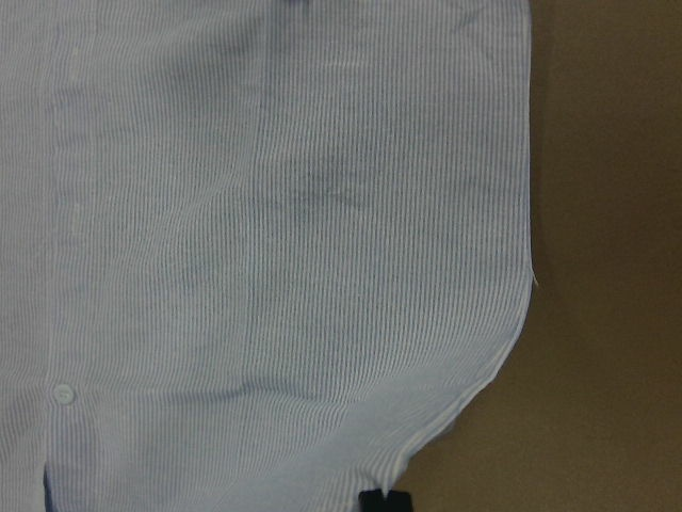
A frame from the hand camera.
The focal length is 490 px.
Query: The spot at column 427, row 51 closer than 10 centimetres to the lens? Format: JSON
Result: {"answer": false}
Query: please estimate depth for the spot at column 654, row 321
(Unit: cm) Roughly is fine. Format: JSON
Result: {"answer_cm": 25}
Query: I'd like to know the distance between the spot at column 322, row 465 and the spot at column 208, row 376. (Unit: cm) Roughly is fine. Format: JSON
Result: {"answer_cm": 10}
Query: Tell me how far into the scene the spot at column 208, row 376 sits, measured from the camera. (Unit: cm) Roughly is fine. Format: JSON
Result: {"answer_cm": 28}
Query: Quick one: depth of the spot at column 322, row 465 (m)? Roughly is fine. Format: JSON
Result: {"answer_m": 0.20}
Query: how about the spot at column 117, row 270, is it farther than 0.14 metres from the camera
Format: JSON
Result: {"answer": true}
